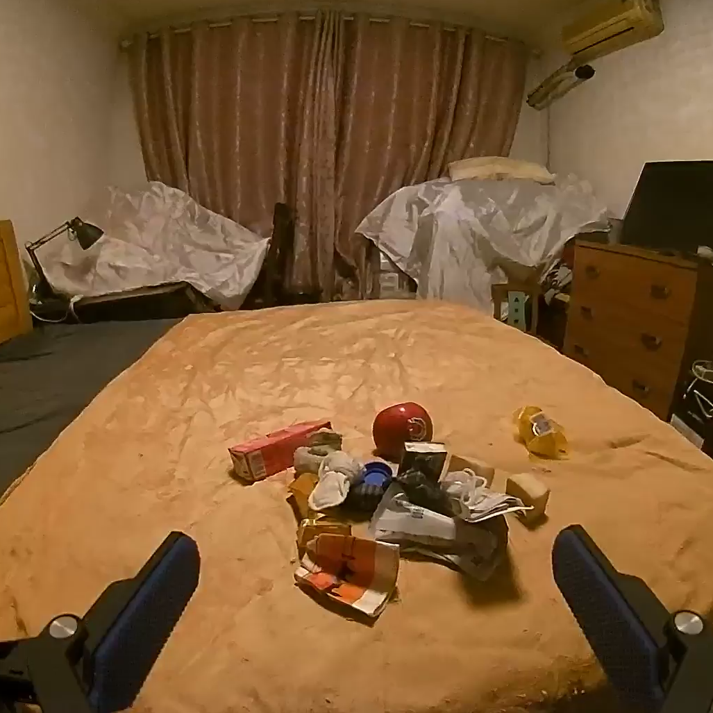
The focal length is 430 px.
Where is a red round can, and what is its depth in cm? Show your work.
Pixel: (401, 428)
Endpoints: (375, 447), (426, 410)
Size in the image = √((426 - 375)² + (447 - 410)²) = 63 px
True size ≈ 7.7 cm
Depth = focal length × true size / size in the image = 430 × 7.7 / 63 = 52.6 cm
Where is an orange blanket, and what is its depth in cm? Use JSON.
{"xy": [304, 375], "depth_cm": 82.0}
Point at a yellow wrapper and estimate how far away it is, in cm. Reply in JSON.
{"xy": [540, 431], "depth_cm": 52.7}
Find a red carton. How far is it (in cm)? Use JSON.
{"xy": [276, 448], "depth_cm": 49.9}
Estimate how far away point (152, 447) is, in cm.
55.5
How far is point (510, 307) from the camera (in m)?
2.085
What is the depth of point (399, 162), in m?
2.308
